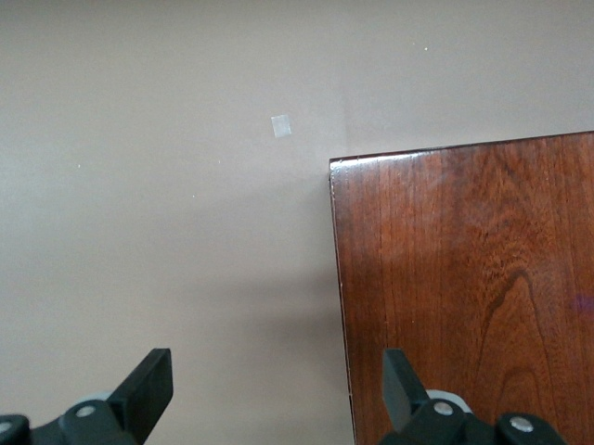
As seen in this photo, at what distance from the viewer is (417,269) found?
1.042 feet

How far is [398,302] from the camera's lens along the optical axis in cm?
32.1

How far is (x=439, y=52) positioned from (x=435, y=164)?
28.0 centimetres

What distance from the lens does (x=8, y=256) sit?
56.2 cm

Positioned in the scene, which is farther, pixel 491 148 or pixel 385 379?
pixel 491 148

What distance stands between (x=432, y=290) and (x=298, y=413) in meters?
0.351

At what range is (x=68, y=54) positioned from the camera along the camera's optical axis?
0.532 m

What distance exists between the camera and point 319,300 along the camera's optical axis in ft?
1.764

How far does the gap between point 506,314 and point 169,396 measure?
0.291 m

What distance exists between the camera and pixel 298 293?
53.9 centimetres

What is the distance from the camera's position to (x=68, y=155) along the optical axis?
54.4 centimetres

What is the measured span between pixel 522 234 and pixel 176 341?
487mm

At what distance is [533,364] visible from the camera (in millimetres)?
319

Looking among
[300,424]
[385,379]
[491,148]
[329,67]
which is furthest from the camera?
[300,424]

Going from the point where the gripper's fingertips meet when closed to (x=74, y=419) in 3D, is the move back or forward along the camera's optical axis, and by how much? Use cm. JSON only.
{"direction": "back", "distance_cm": 6.2}

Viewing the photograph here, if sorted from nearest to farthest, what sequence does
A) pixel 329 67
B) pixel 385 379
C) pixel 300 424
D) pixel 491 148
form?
1. pixel 385 379
2. pixel 491 148
3. pixel 329 67
4. pixel 300 424

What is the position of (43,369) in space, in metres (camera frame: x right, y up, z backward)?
(-0.413, -0.230, -0.573)

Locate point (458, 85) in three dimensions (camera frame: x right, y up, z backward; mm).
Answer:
(223, 198, -502)

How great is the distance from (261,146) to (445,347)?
1.170ft

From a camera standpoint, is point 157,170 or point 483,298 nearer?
point 483,298

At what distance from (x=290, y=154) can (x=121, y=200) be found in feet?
0.874

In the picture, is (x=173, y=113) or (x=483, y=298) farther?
(x=173, y=113)

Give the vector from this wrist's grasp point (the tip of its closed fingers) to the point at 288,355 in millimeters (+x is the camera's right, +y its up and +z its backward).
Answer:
(-7, -134, -383)

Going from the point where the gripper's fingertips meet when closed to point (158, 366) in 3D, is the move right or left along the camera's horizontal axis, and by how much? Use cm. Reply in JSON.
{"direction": "left", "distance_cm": 4.4}

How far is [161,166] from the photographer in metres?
0.536

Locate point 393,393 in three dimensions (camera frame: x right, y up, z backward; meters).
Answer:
(0.034, -0.061, -0.131)

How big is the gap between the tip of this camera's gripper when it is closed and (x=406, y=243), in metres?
0.190
